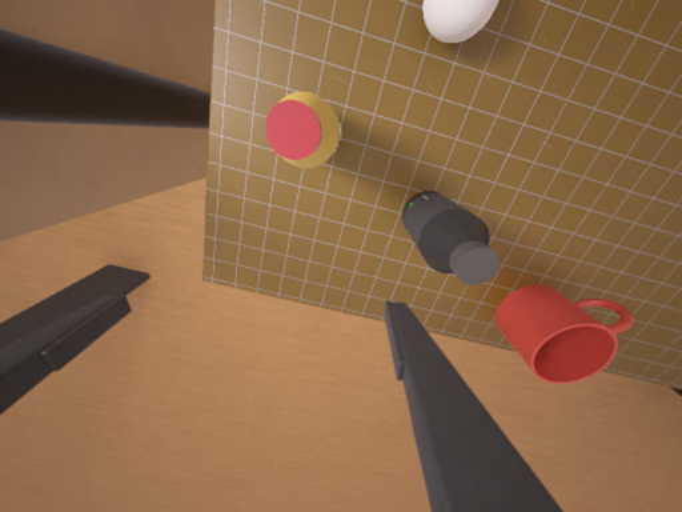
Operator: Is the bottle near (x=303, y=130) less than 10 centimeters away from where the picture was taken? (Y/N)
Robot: N
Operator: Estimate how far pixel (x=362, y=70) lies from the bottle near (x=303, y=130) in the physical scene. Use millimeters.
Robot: Around 159 millimeters, point to point.
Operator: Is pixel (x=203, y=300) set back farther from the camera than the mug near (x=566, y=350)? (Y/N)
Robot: Y
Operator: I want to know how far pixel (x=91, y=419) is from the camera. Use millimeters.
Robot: 1908 millimeters or so.
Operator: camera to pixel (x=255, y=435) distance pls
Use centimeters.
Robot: Approximately 194.9 centimeters.
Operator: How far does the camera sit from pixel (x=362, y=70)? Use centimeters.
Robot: Looks like 25.1 centimeters.
